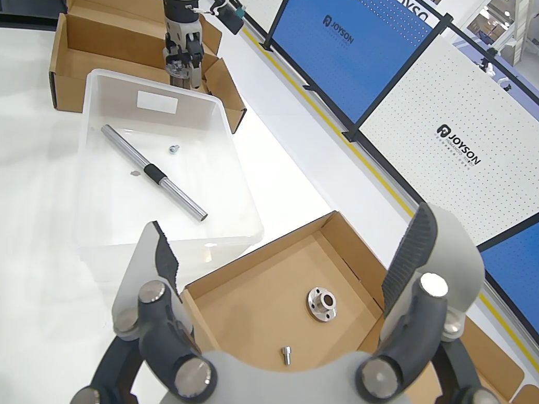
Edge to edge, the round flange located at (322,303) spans 4.6 cm.
